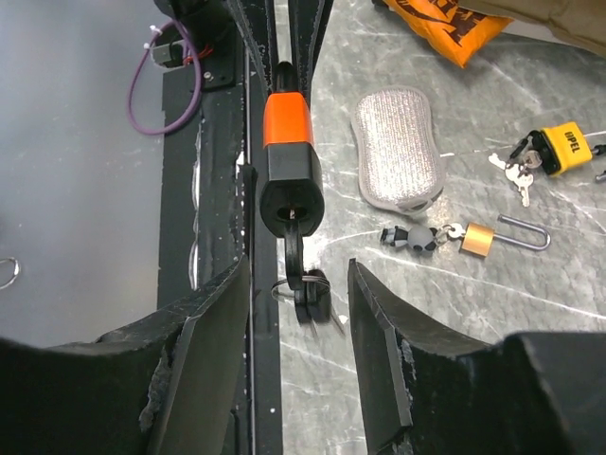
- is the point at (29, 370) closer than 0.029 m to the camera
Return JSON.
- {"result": false}
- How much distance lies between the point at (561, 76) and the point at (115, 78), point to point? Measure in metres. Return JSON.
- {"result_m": 0.612}
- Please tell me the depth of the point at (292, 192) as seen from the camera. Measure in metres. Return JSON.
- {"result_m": 0.128}
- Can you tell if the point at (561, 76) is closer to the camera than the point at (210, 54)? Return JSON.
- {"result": true}
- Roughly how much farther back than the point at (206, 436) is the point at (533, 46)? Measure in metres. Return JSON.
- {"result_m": 0.337}
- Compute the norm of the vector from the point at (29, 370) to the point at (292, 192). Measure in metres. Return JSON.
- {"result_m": 0.095}
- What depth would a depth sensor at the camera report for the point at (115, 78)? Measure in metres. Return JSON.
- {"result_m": 0.576}
